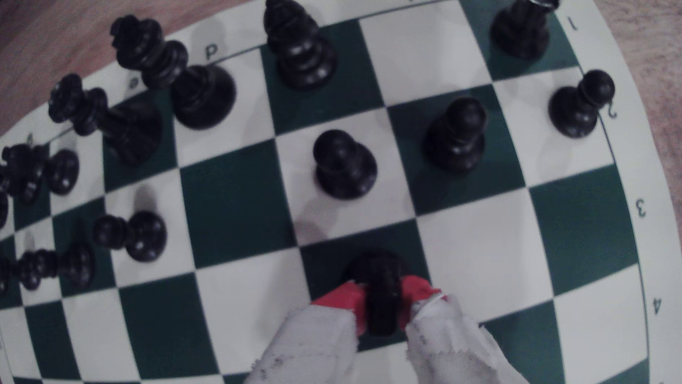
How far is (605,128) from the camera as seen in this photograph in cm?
12.9

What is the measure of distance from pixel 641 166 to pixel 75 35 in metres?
0.26

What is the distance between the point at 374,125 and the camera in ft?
0.46

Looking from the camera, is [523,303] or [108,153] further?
[108,153]

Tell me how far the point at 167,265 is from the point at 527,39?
0.474 feet

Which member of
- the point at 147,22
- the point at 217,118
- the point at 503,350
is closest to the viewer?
the point at 147,22

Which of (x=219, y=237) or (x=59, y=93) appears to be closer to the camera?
(x=59, y=93)

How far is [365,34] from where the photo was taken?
147 millimetres

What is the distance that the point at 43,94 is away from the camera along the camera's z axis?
0.561 ft

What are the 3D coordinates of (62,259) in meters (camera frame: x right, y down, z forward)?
(-0.107, 0.025, 0.134)

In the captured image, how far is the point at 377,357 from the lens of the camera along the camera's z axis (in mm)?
128

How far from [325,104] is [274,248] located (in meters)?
0.05

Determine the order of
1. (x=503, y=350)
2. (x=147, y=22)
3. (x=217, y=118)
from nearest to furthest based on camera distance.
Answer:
1. (x=147, y=22)
2. (x=503, y=350)
3. (x=217, y=118)

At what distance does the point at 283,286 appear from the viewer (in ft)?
0.45

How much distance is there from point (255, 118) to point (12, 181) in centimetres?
12.0

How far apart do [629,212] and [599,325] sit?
40 millimetres

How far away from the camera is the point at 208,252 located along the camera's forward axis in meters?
0.14

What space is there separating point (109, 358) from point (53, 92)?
0.10 m

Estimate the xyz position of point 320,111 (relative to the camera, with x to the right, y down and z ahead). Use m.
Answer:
(-0.007, -0.026, 0.144)

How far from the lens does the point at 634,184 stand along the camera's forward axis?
0.409 feet

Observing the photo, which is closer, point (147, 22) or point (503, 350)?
point (147, 22)

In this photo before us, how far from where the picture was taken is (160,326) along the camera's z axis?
0.14 m

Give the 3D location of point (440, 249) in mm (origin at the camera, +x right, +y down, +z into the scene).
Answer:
(30, 17, 131)
